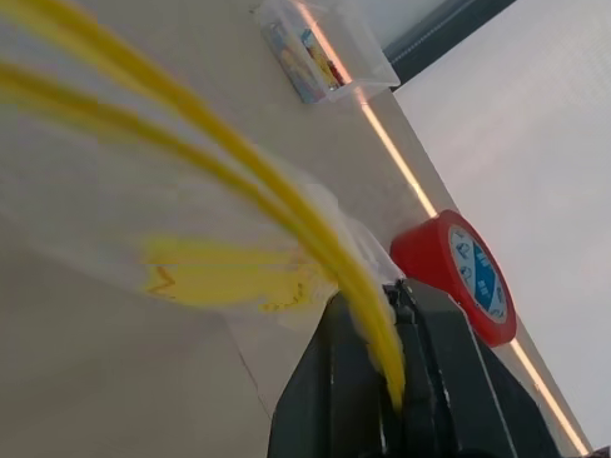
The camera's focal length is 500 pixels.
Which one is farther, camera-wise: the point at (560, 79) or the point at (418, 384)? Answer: The point at (560, 79).
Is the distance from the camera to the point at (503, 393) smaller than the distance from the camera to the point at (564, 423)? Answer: Yes.
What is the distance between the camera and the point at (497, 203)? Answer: ~71.3 centimetres.
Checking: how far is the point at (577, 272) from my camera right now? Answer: ~65.4 centimetres.
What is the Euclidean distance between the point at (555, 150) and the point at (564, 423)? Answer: ~36.5 centimetres.
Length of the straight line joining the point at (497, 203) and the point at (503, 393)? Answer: ~70.2 centimetres.
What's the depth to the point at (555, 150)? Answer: ~66.9 centimetres.
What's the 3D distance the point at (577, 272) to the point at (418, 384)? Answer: ~69.3 centimetres.
